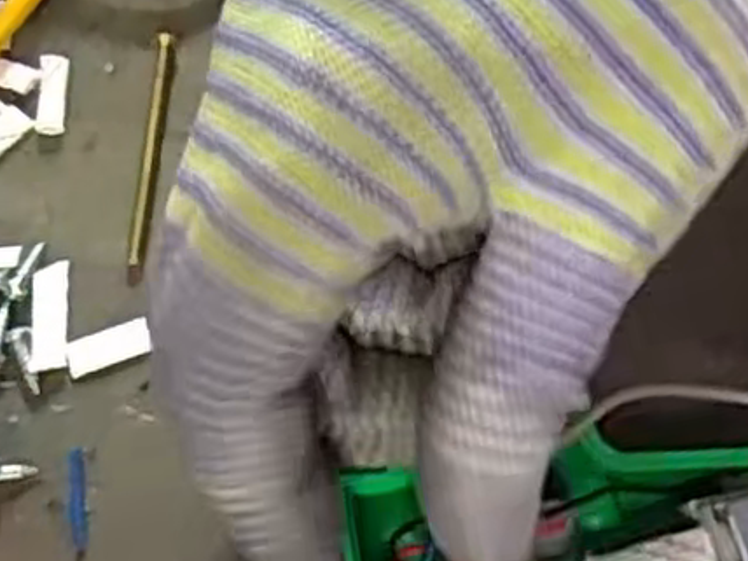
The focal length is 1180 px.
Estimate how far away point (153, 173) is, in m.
0.266
